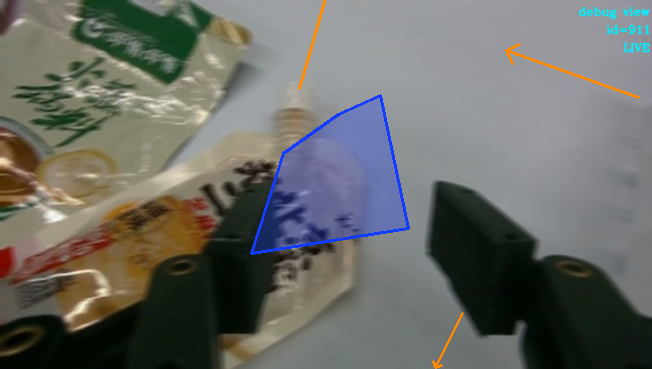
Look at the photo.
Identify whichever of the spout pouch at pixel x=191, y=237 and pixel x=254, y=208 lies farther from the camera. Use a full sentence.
When the spout pouch at pixel x=191, y=237 and pixel x=254, y=208 are compared by camera distance, the farther is the spout pouch at pixel x=191, y=237.
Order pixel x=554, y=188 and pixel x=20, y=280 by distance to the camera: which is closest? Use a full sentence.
Pixel x=554, y=188 and pixel x=20, y=280 differ in depth, and the closer of them is pixel x=20, y=280.
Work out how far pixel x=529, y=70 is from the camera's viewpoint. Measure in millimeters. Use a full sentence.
In this image, the depth of pixel x=529, y=70 is roughly 207 millimetres.
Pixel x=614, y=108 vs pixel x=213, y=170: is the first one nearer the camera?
No
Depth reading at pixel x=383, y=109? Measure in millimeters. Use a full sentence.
Judging by eye, pixel x=383, y=109 is 188 millimetres from the camera.
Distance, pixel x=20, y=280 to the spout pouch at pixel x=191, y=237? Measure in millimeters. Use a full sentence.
The Euclidean distance from pixel x=20, y=280 to the spout pouch at pixel x=191, y=237 measures 64 millimetres.
